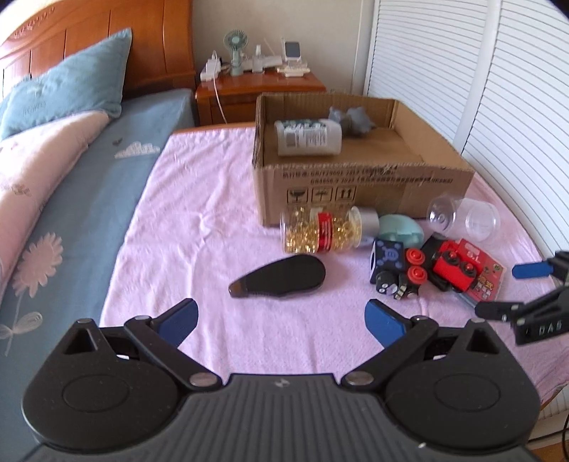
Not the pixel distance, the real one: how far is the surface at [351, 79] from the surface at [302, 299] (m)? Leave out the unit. 1.355
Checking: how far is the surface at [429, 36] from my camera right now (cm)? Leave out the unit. 59.6
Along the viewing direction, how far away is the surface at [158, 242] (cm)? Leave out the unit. 26.8
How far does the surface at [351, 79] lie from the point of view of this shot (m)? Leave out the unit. 1.183
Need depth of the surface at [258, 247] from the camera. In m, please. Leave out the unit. 0.264
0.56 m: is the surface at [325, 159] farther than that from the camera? no
